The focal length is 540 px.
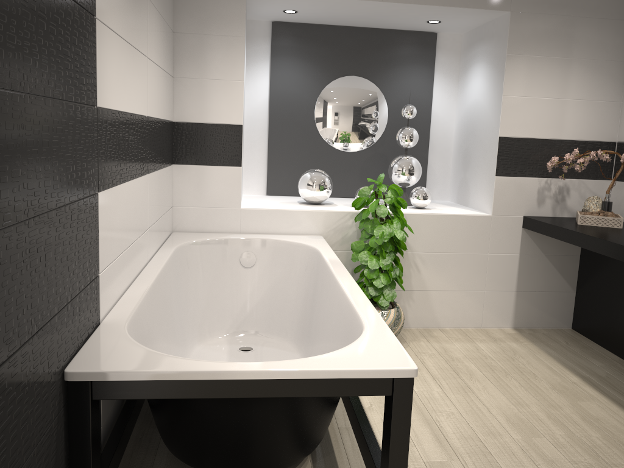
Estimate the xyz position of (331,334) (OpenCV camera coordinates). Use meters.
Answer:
(0.09, 0.55, 2.52)

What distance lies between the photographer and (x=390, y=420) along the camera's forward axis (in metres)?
1.63

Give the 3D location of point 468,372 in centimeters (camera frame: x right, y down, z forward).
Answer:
(93, 93, 322)

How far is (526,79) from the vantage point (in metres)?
3.75

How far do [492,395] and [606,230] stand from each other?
4.28 feet

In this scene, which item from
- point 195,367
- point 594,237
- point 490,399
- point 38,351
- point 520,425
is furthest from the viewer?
point 594,237

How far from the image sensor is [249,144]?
14.5 feet

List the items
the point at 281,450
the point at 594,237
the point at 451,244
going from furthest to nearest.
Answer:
1. the point at 451,244
2. the point at 594,237
3. the point at 281,450

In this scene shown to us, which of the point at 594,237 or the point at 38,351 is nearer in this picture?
the point at 38,351

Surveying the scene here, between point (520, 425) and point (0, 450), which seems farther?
point (520, 425)

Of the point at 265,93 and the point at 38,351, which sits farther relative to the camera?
the point at 265,93

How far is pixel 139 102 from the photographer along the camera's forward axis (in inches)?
96.0

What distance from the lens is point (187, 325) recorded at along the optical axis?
324 centimetres

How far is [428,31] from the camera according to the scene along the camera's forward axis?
14.6 ft

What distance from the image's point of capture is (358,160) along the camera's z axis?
4.53m

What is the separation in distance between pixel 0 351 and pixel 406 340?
9.65 ft

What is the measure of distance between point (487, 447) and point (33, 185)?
2.15 m

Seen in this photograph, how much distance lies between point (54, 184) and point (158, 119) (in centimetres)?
164

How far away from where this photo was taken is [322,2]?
143 inches

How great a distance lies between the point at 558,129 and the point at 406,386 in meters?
2.89

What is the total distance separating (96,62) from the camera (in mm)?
1746

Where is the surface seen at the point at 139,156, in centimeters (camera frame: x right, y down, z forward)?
(-79, -27, 246)

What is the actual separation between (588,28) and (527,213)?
134 centimetres
